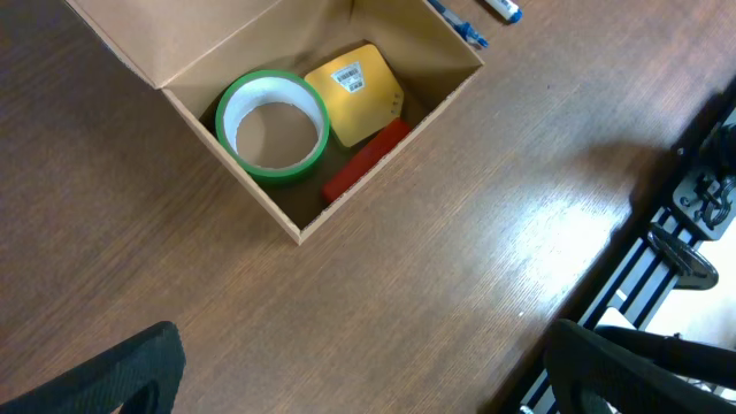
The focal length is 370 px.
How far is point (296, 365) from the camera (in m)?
0.32
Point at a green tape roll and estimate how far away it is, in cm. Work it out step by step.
Pixel: (267, 86)
Endpoints: (233, 83), (314, 165)
Span in the image = √((314 − 233)² + (165 − 83)²) = 115 px
Physical span ≈ 9.2 cm
Depth = focal length × physical span / span in the image = 370 × 9.2 / 115 = 29.6 cm
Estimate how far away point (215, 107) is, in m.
0.31
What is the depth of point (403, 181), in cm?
36.3
